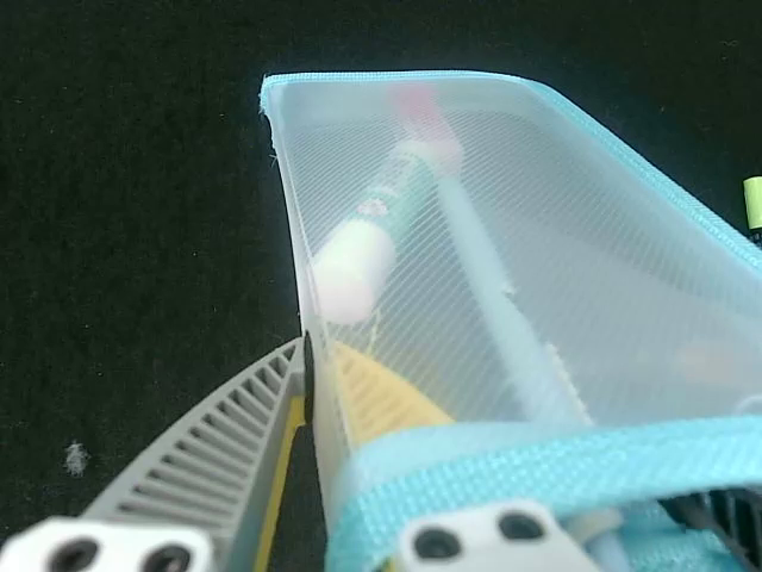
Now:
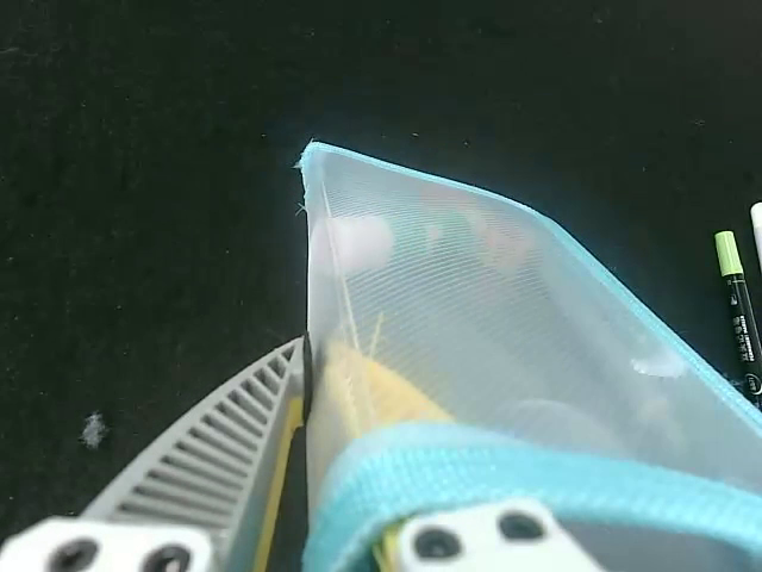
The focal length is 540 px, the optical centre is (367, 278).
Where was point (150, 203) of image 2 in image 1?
[96, 153]
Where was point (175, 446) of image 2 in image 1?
on the gripper
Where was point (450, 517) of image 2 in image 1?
on the gripper
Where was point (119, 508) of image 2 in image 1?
on the gripper
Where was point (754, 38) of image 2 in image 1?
out of view
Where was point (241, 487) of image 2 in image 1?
on the gripper
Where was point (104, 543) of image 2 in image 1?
on the gripper
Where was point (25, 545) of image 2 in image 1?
on the gripper
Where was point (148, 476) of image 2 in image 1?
on the gripper
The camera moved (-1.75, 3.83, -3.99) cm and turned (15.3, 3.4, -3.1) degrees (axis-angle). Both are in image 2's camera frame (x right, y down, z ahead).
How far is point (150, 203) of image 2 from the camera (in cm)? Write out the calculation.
In image 1: (96, 153)
Lens distortion: small
Without the rotation = (96, 153) rotated by (-15.3, -3.4, 3.1) degrees = (67, 282)
Parallax in x = 67 − 150 = -83 px
Pixels from centre = 67 − 367 = -300 px
Depth = (focal length × move right − pixels from centre × move ahead) / parallax = (540 × (-1.75) − (-300) × (-3.99)) / (-83) = (-945 − 1197) / (-83) = -2142 / (-83) = 25.8 cm
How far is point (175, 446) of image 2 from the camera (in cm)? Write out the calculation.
In image 1: it moves with the camera, so can't triangulate
Depth ≈ 9.7 cm
